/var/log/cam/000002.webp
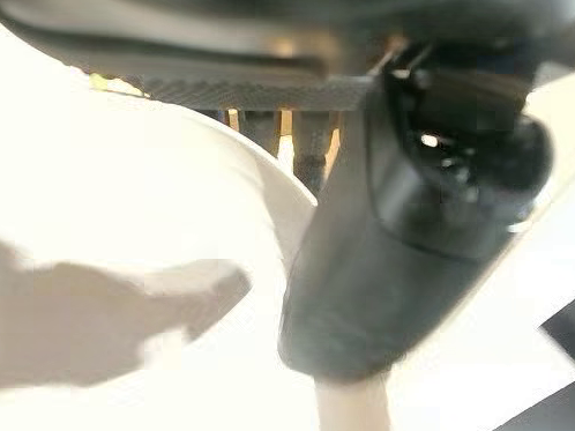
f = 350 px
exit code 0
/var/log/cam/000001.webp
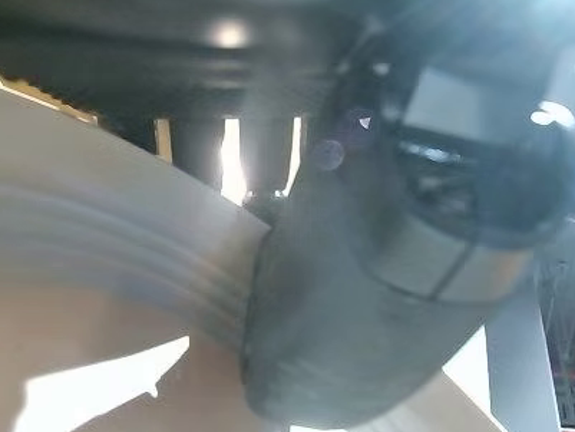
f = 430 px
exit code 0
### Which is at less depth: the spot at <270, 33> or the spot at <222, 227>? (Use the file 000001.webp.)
The spot at <270, 33>.

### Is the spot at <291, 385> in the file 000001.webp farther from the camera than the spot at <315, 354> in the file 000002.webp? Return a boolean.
False

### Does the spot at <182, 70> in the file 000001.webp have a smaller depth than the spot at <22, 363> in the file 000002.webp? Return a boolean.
True

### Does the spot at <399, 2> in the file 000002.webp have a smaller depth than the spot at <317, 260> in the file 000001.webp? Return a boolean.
True

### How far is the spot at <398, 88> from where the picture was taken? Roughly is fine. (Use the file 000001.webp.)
Approx. 5cm.

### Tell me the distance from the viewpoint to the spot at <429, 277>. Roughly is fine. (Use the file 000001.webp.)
Approx. 6cm.

